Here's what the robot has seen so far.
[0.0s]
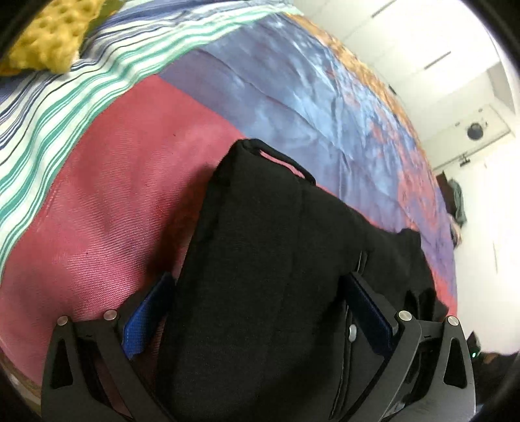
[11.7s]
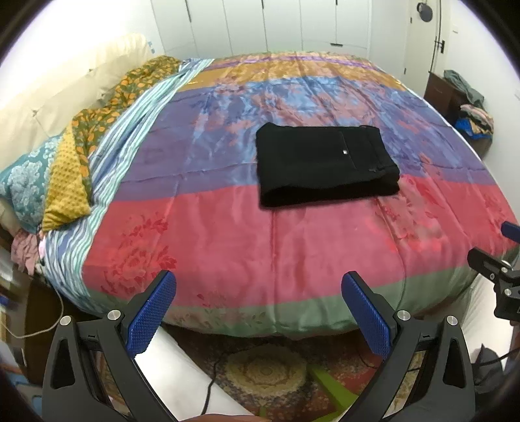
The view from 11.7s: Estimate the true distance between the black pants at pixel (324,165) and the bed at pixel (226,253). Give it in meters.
around 0.250 m

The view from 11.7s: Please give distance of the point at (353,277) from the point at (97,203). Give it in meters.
around 0.625 m

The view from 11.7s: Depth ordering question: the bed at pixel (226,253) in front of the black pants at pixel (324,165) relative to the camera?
yes

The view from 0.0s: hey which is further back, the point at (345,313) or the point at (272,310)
the point at (345,313)

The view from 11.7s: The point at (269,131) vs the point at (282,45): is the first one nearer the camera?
yes

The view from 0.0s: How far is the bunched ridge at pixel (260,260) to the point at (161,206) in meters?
around 0.054 m

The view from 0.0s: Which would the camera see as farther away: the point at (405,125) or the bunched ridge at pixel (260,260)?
the point at (405,125)

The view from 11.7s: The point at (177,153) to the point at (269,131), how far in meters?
around 0.257 m

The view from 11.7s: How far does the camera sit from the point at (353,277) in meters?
around 0.098 m

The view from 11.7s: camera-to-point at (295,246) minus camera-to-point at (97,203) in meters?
around -0.136 m

